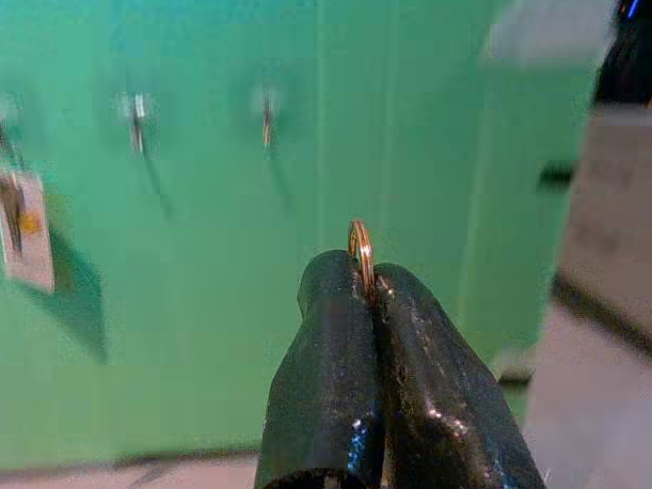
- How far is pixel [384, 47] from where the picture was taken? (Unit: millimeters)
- 285 millimeters
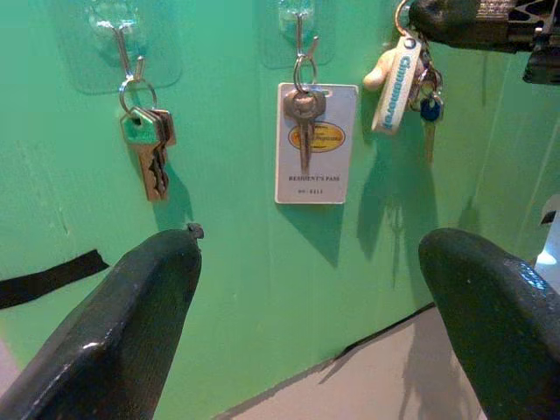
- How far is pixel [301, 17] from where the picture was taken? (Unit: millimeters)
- 210 millimeters
